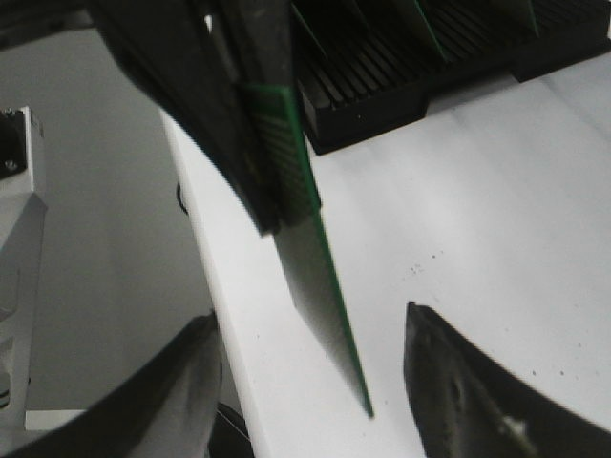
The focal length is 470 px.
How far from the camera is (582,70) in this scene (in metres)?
0.392

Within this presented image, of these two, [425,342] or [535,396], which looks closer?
[535,396]

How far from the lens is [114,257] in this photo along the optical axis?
1.162m

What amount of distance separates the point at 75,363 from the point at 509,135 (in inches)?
39.06

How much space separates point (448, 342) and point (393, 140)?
0.293 meters

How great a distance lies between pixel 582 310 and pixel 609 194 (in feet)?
0.308

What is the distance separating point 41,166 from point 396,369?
33.8cm

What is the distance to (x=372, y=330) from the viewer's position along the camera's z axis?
28.1 cm

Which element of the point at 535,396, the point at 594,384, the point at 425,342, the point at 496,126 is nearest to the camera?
the point at 535,396

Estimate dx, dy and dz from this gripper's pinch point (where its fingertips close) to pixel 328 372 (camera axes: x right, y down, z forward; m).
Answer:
(0.012, 0.056, 0.153)

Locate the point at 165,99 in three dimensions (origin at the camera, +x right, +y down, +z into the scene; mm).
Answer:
(-34, -30, 118)

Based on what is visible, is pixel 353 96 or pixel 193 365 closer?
pixel 193 365

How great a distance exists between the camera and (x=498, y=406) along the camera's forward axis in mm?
72

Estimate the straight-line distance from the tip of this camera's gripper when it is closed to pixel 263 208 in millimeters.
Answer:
38

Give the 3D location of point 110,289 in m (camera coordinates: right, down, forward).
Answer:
(-0.452, 0.168, 1.111)

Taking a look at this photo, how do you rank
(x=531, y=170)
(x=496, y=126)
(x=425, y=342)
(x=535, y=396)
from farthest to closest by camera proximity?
(x=496, y=126) → (x=531, y=170) → (x=425, y=342) → (x=535, y=396)

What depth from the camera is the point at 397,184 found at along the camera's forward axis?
0.344m

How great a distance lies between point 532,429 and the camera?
66 mm

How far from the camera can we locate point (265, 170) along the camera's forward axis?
118 millimetres

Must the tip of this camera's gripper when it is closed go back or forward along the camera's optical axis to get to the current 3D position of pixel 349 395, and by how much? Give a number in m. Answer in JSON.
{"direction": "forward", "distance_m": 0.144}

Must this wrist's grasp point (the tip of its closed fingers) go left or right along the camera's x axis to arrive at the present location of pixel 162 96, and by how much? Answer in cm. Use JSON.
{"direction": "left", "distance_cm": 3.8}

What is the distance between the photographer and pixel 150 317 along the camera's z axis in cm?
105.9

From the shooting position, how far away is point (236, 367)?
0.281 m

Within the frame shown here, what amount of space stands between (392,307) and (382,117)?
0.508ft

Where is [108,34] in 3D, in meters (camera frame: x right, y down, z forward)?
(-0.047, -0.044, 0.114)

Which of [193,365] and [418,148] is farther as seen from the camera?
[418,148]

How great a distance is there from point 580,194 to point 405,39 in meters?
0.179
